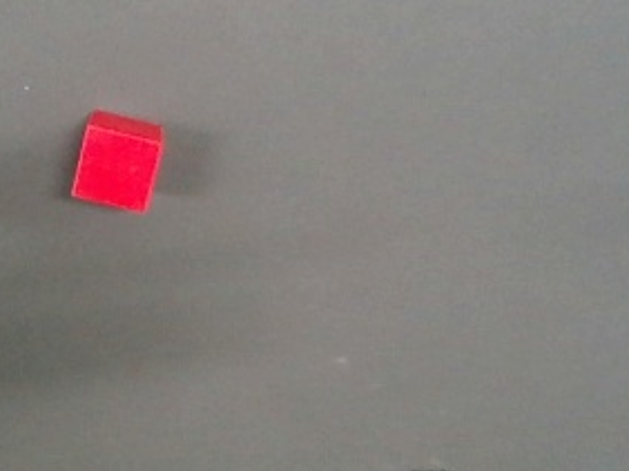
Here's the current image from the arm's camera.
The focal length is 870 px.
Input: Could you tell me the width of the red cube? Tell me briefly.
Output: I'd put it at 36 mm.
